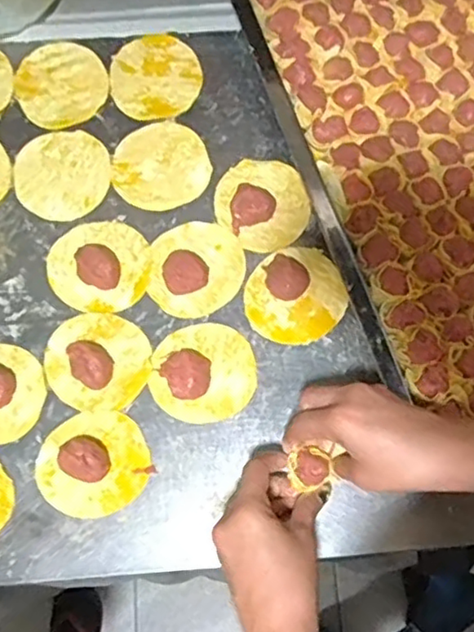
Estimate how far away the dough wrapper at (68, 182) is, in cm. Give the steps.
Edge pixels: (12, 176), (112, 176)
True span ≈ 8.7 cm
Apparent span = 112 - 12 = 100 px
Focal length ≈ 650 px
Distance from the camera = focal length * true span / apparent span = 650 * 8.7 / 100 = 56.5 cm
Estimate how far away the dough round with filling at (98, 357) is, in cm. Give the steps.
Edge pixels: (43, 362), (151, 362)
True span ≈ 8.6 cm
Apparent span = 151 - 43 = 108 px
Distance from the camera = focal length * true span / apparent span = 650 * 8.6 / 108 = 51.8 cm
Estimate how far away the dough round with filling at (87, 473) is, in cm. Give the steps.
Edge pixels: (34, 469), (155, 469)
True span ≈ 9.3 cm
Apparent span = 155 - 34 = 121 px
Distance from the camera = focal length * true span / apparent span = 650 * 9.3 / 121 = 50.0 cm
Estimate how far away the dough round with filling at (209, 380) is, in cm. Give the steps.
Edge pixels: (148, 379), (258, 379)
True span ≈ 8.8 cm
Apparent span = 258 - 148 = 110 px
Distance from the camera = focal length * true span / apparent span = 650 * 8.8 / 110 = 52.0 cm
